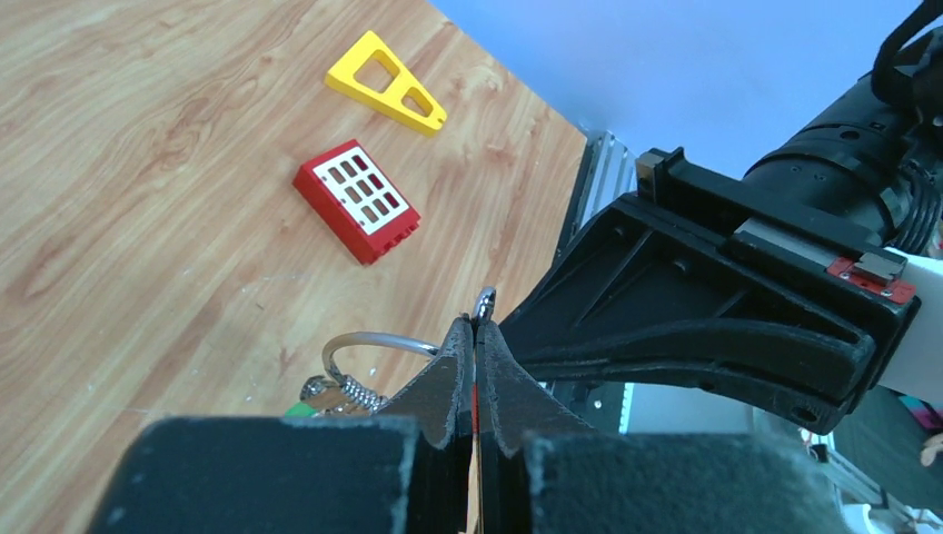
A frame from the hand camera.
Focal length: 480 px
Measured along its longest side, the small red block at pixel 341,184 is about 10.0 centimetres.
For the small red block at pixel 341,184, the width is 6.8 centimetres.
